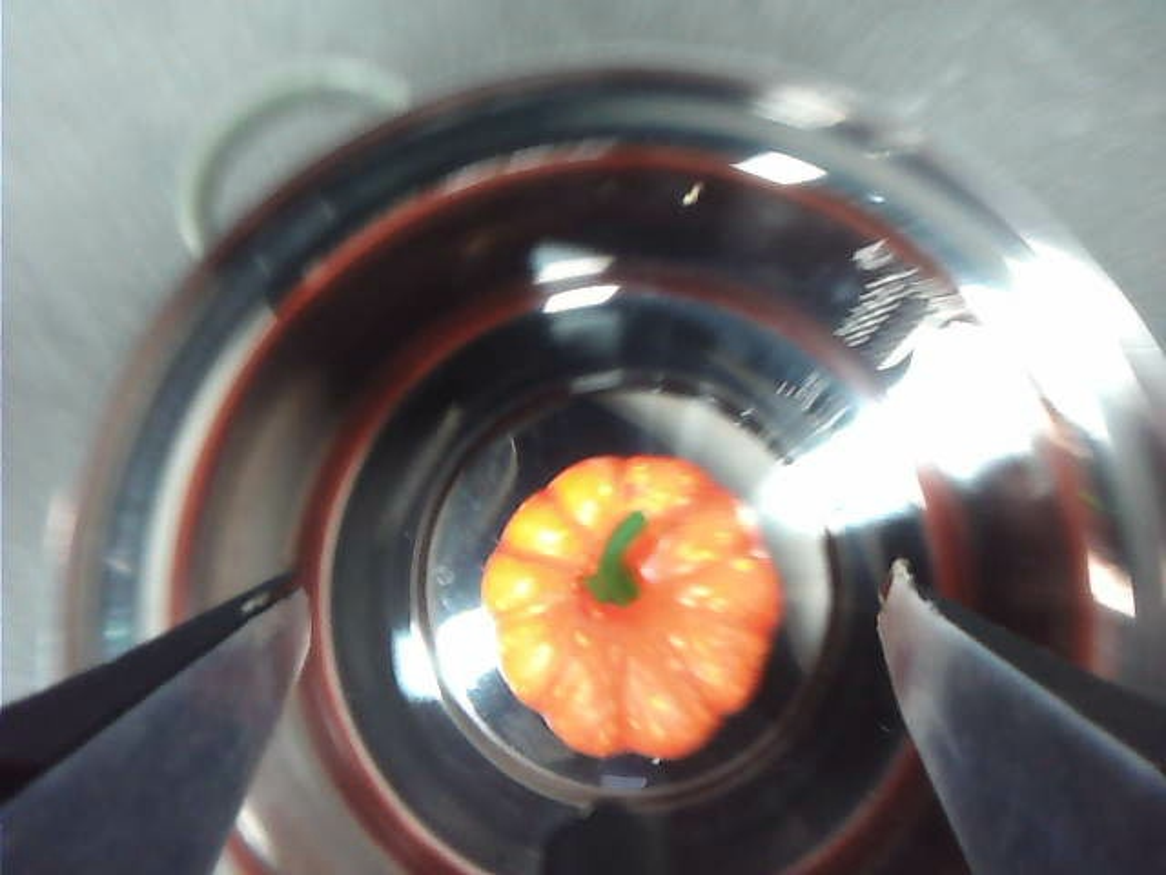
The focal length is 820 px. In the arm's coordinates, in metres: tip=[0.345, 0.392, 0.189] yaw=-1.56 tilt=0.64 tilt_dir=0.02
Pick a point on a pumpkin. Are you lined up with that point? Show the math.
Pumpkin: pixel (631, 606)
Going straight down, the gripper lands at: (595, 615)
Error right in the image ≈ 0.008 m
Error up in the image ≈ 0.002 m
Image right, in the arm's axes = (cos(yaw), sin(yaw)) = (cos(-1.56), sin(-1.56)) = (0.011, -1.000)
Image up, in the arm's axes = (-sin(yaw), cos(yaw)) = (1.000, 0.011)
Move = error right × image right + error up × image up = 0.008 × (0.011, -1.000) + 0.002 × (1.000, 0.011) = (0.002, -0.008) m
Goal = tip + move = (0.345, 0.392) + (0.002, -0.008) = (0.347, 0.384) m
Length of the move = √(0.002² + (-0.008)²) = 0.008 m
Lined up (within 0.02 m)? 0.008 < 0.02, so yes
